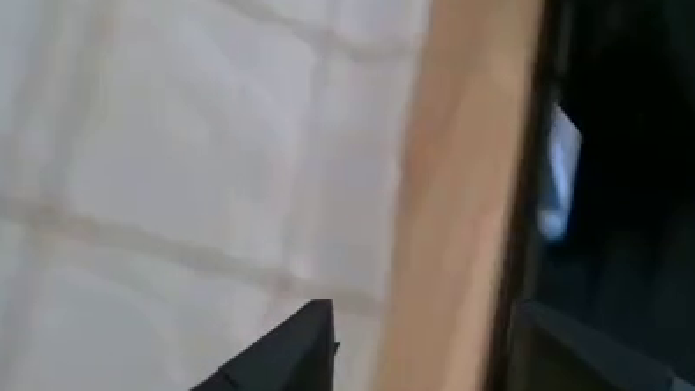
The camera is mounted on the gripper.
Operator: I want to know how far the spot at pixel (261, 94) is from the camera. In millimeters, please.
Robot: About 188 millimeters
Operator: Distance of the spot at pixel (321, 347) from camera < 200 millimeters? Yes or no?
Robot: Yes
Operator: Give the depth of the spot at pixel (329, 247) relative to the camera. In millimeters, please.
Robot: About 193 millimeters
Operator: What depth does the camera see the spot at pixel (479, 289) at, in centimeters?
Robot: About 22.3 centimeters
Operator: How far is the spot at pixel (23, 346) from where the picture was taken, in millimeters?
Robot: About 147 millimeters
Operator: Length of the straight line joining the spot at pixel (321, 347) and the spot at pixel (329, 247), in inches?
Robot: About 4.2 inches
